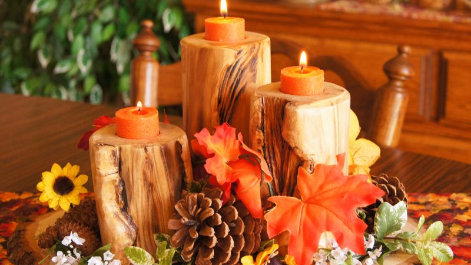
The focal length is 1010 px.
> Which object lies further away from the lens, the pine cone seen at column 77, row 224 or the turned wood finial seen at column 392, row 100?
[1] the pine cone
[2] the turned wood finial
2
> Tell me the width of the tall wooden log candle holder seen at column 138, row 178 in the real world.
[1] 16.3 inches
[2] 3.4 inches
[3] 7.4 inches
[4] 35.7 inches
2
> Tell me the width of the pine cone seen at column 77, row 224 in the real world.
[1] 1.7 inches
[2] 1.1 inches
1
